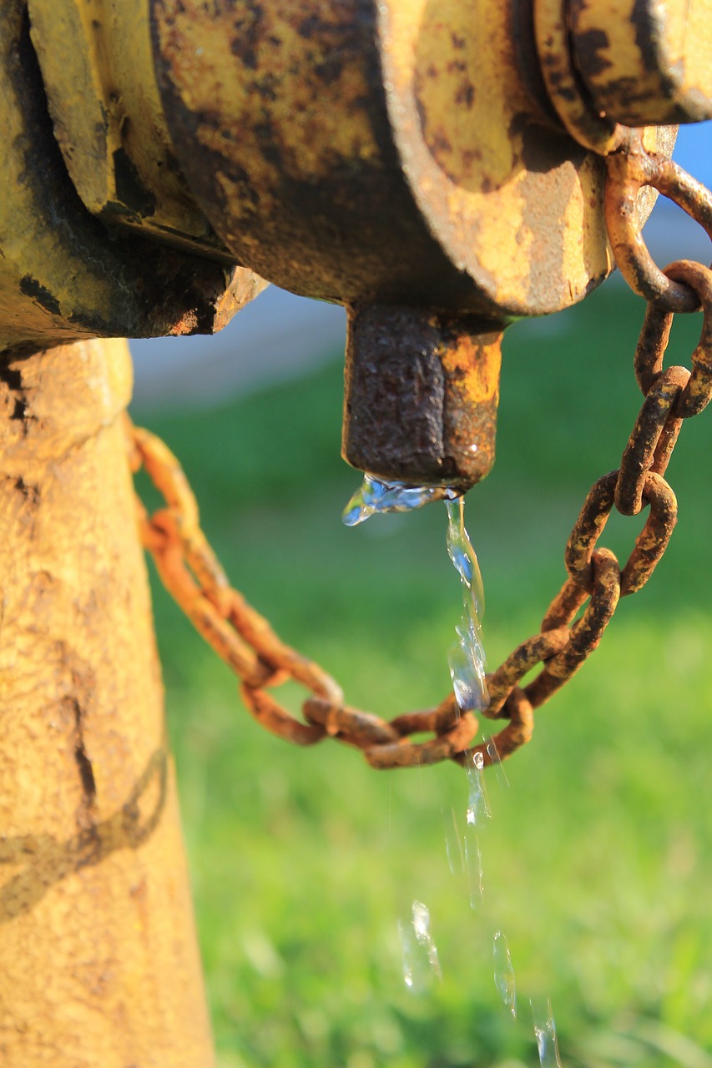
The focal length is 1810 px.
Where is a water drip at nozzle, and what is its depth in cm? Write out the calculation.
Location: (391, 499)
Opposite edges: (343, 510), (456, 491)
Apparent size = √((456 − 343)² + (510 − 491)²) = 115 px
Real size ≈ 2.9 cm
Depth = focal length × real size / apparent size = 1810 × 2.9 / 115 = 45.6 cm
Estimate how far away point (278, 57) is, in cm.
40.0
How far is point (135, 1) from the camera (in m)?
0.42
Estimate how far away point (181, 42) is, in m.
0.41
